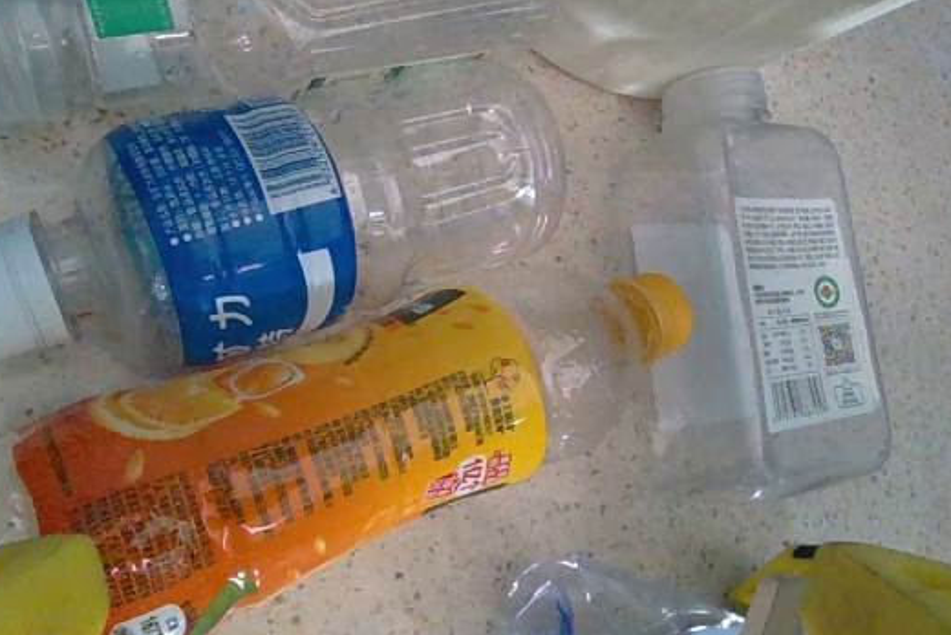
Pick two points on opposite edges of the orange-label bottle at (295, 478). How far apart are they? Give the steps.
True span ≈ 5.1 cm
Endpoints: (248, 362), (328, 561)
Span in the image = √((328 - 248)² + (561 - 362)²) = 214 px
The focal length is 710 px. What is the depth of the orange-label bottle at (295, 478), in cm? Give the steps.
Distance = focal length × true span / span in the image = 710 × 5.1 / 214 = 16.9 cm
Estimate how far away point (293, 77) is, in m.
0.199
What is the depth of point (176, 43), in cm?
18.0
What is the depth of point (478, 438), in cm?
18.3
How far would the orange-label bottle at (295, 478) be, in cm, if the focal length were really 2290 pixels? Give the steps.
Distance = focal length × true span / span in the image = 2290 × 5.1 / 214 = 54.6 cm
